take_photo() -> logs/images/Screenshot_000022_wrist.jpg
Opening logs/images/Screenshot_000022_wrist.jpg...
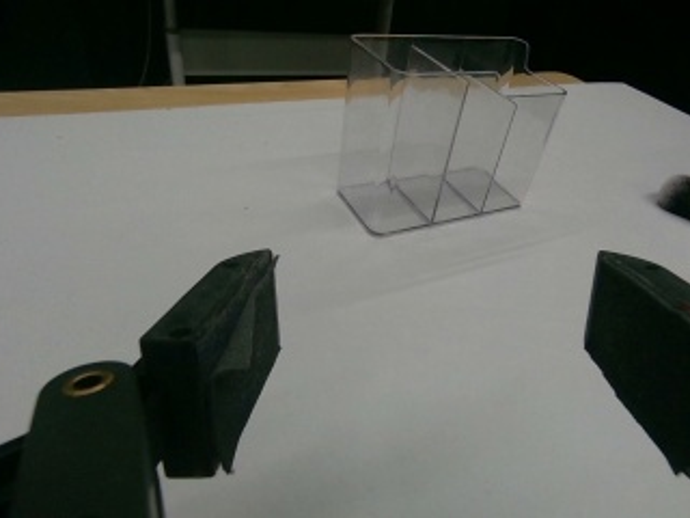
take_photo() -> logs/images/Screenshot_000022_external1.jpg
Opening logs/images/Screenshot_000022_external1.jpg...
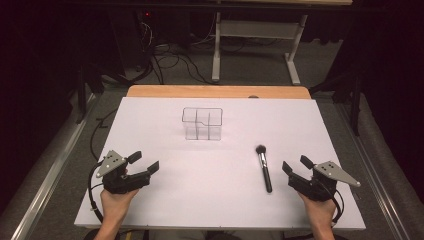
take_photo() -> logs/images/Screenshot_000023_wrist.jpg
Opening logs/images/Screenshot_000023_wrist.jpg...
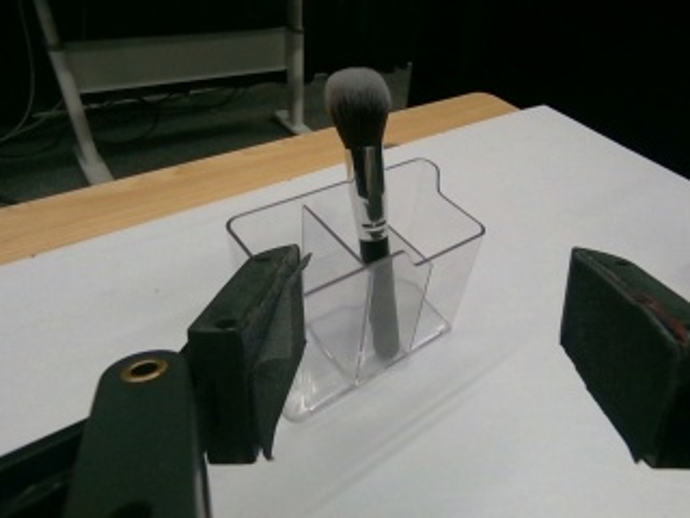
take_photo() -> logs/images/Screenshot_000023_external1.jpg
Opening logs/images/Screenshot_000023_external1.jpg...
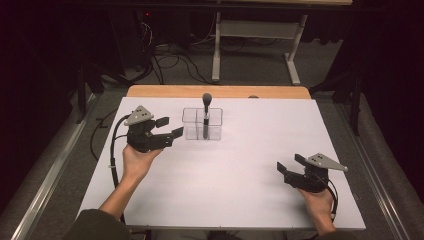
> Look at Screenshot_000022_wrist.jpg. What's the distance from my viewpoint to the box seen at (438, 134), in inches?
Approximately 10.1 inches
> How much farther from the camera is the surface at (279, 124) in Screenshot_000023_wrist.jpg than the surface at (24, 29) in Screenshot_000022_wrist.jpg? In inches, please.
25.6 inches
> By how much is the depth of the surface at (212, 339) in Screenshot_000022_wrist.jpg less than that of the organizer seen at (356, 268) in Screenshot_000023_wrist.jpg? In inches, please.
6.0 inches
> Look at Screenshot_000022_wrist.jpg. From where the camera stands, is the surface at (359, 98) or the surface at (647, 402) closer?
The surface at (647, 402)
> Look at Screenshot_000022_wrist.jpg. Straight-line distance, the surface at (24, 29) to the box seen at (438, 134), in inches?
Approximately 58.0 inches
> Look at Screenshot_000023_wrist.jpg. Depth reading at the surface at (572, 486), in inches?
Approximately 9.4 inches
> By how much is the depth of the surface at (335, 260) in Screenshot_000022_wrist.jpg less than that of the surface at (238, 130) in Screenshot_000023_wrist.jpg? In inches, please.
63.6 inches
